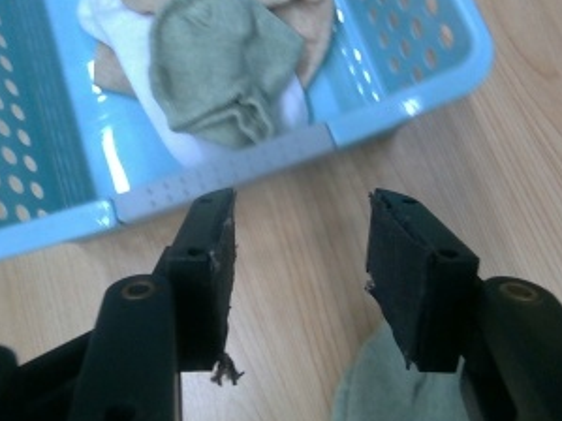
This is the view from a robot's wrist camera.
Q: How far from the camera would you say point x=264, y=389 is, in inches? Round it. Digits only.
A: 8
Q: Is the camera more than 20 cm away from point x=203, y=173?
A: no
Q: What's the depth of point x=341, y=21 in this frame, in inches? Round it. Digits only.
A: 9
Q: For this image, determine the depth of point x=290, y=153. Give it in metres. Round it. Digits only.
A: 0.14
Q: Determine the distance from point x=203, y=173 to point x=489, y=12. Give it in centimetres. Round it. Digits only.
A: 21
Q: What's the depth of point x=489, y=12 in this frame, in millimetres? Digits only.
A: 239
